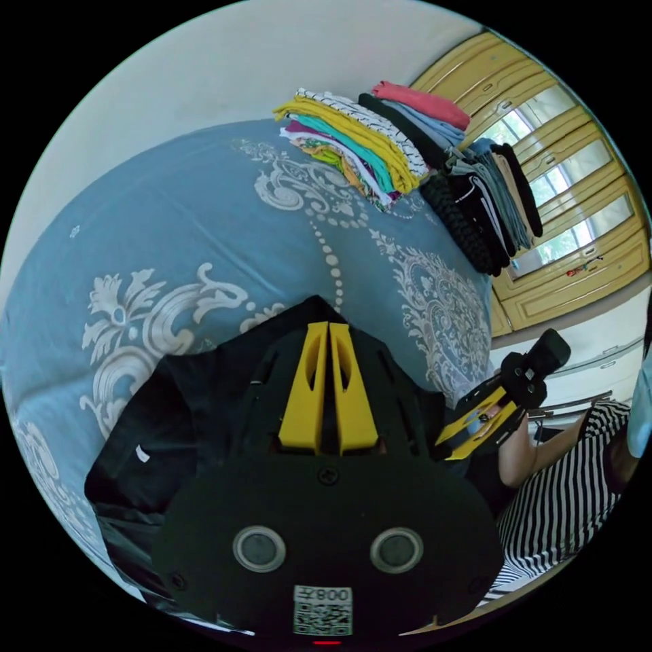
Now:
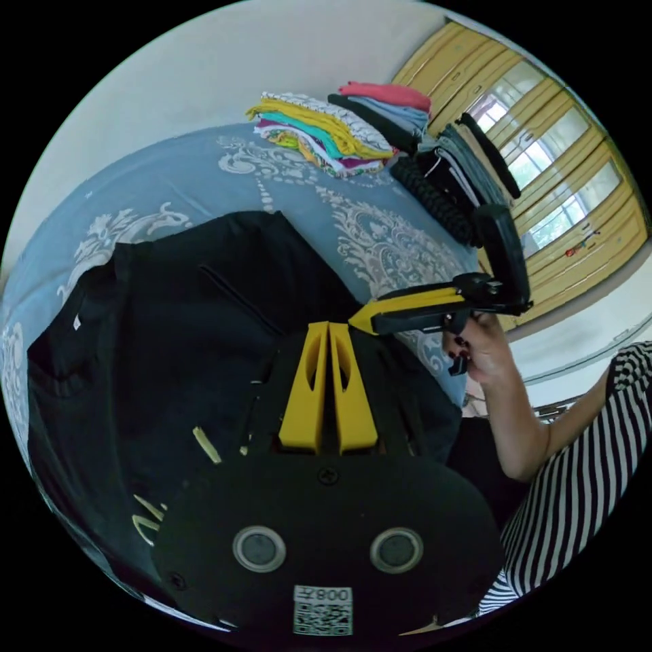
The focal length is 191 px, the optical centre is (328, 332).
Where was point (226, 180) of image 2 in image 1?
[273, 221]
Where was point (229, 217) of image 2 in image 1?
[306, 301]
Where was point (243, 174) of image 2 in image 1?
[291, 211]
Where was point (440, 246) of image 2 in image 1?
[466, 284]
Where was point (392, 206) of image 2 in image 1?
[432, 246]
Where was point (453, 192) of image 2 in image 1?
[480, 222]
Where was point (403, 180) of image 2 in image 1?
[433, 204]
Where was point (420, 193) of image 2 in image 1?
[449, 220]
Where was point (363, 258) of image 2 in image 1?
[420, 326]
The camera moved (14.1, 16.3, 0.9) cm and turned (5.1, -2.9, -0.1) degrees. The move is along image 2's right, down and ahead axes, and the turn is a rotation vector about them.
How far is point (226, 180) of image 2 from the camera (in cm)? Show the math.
In image 1: (273, 221)
Lens distortion: too large to triangulate
Depth by eye: about 29.0 cm
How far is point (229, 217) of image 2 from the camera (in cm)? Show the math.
In image 1: (306, 301)
Lens distortion: too large to triangulate
Depth by eye: about 24.7 cm
